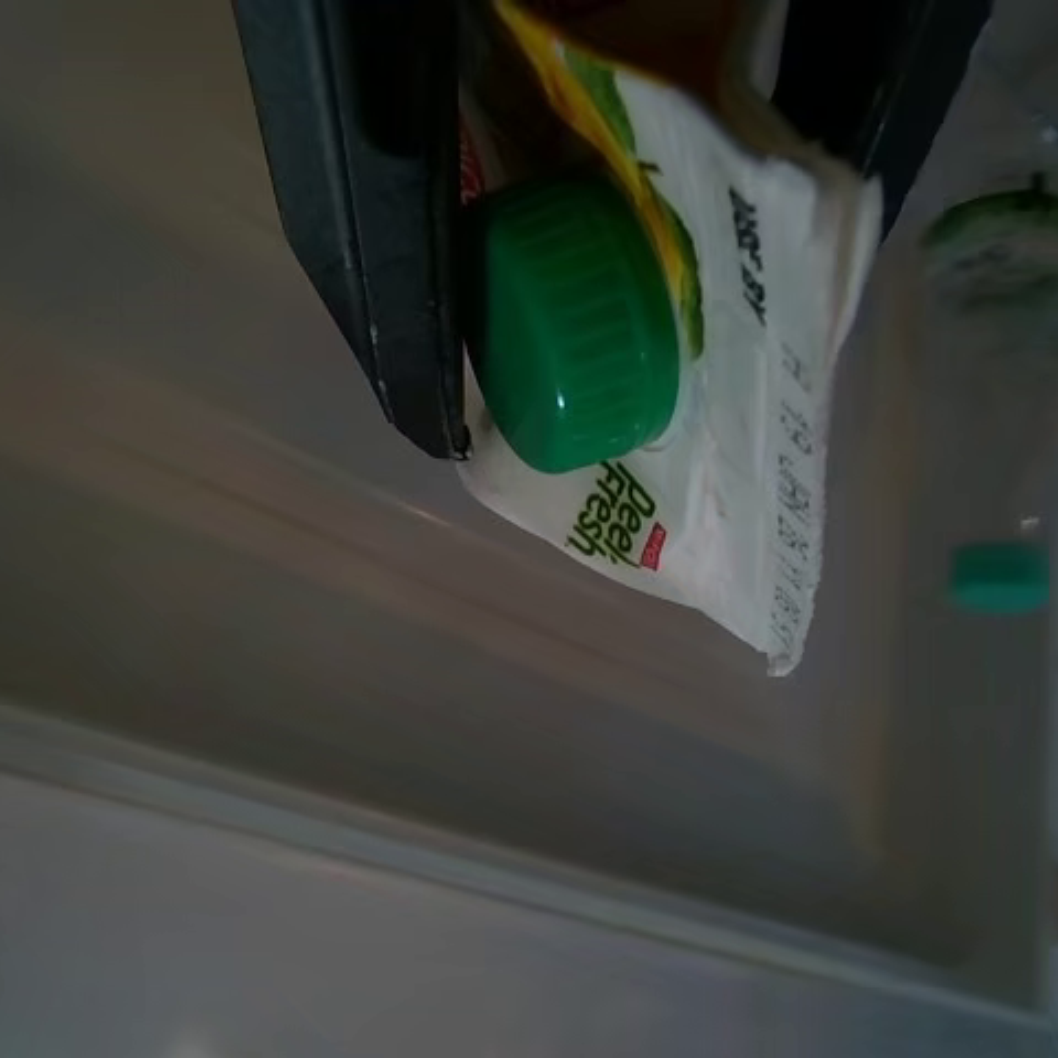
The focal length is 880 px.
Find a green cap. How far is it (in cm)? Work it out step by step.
Position in the image: (569, 325)
Opposite edges: (532, 185), (605, 457)
Size in the image = sqrt((605 - 532)^2 + (457 - 185)^2) = 282 px
Actual size ≈ 2.5 cm
Distance = focal length * actual size / size in the image = 880 * 2.5 / 282 = 7.8 cm
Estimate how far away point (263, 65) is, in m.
0.064
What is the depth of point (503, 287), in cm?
7.5
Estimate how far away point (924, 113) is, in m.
0.070
